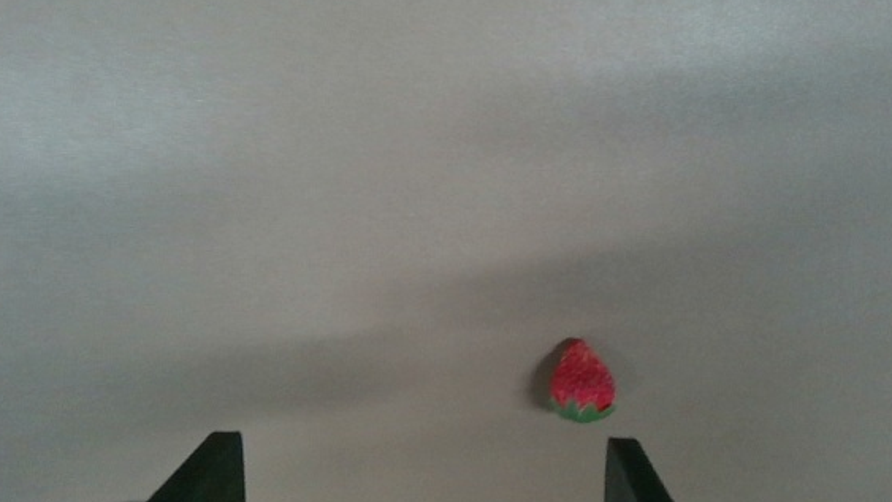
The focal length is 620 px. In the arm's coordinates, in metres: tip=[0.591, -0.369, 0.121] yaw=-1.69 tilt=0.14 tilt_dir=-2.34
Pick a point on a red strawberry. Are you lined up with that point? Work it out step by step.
Red strawberry: at (580, 382)
Going straight down, the gripper lands at: (413, 329)
Error right in the image ≈ 0.074 m
Error up in the image ≈ -0.022 m
Image right, in the arm's axes = (cos(yaw), sin(yaw)) = (cos(-1.69), sin(-1.69)) = (-0.119, -0.993)
Image up, in the arm's axes = (-sin(yaw), cos(yaw)) = (0.993, -0.119)
Move = error right * image right + error up * image up = 0.074 * (-0.119, -0.993) + (-0.022) * (0.993, -0.119) = (-0.031, -0.071) m
Goal = tip + move = (0.591, -0.369) + (-0.031, -0.071) = (0.560, -0.440) m
Distance to move = sqrt((-0.031)^2 + (-0.071)^2) = 0.077 m
Lined up (within 0.02 m)? 0.077 >= 0.02, so no
